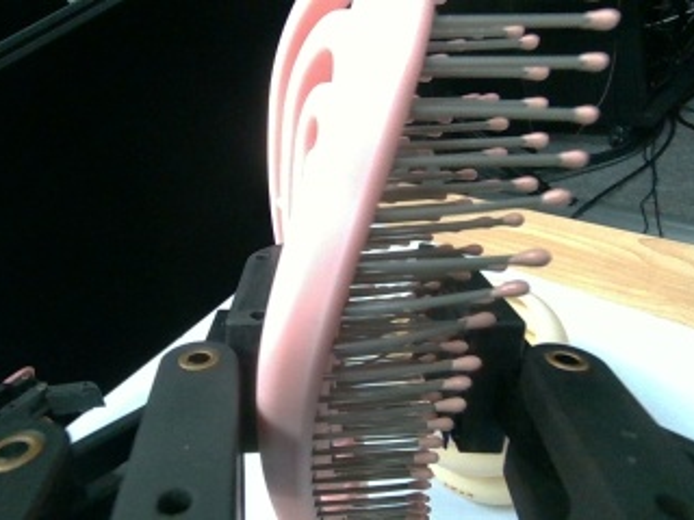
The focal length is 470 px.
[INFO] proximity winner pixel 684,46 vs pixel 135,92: pixel 135,92
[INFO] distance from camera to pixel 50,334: 1.03 m
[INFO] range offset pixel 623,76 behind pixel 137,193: 0.28 m
